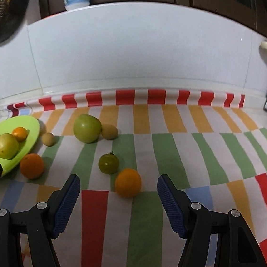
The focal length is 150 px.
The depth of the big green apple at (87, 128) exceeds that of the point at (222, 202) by 3 inches.
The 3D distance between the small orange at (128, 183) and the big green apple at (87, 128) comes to 4 inches.
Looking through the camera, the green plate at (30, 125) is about 11 inches away.
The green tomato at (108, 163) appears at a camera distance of 7 inches.
